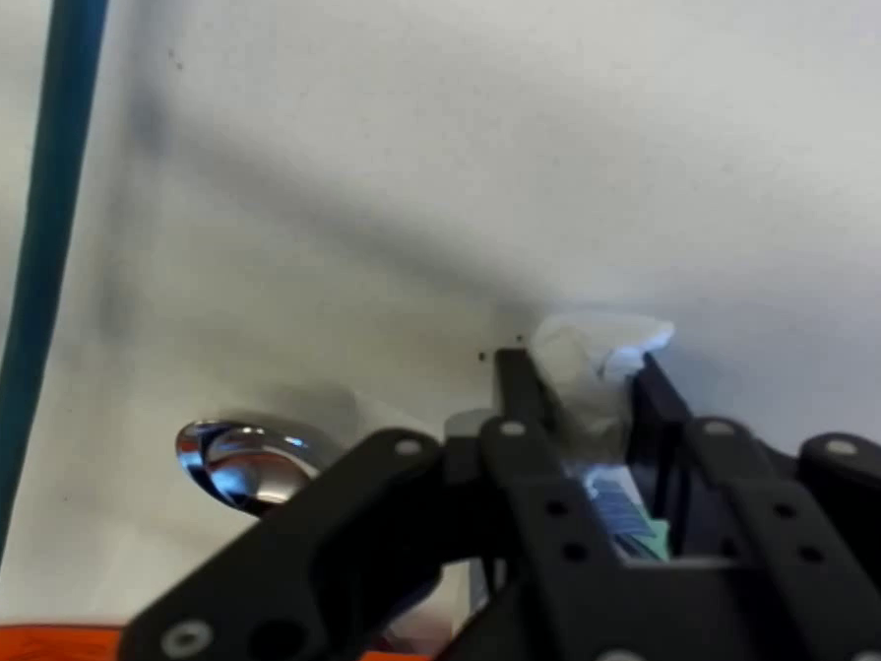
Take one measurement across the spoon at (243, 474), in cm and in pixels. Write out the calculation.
Real span ≈ 2.3 cm
Edge pixels: (234, 506), (260, 425)
Span in pixels = √((260 − 234)² + (506 − 425)²) = 85 px
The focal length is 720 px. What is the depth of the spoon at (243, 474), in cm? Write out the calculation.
Distance from the camera = focal length × real span / span in pixels = 720 × 2.3 / 85 = 19.5 cm
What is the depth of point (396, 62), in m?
0.15
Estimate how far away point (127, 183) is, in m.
0.16
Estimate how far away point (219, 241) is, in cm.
16.8
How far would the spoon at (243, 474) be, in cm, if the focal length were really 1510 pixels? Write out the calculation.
Distance from the camera = focal length × real span / span in pixels = 1510 × 2.3 / 85 = 40.9 cm
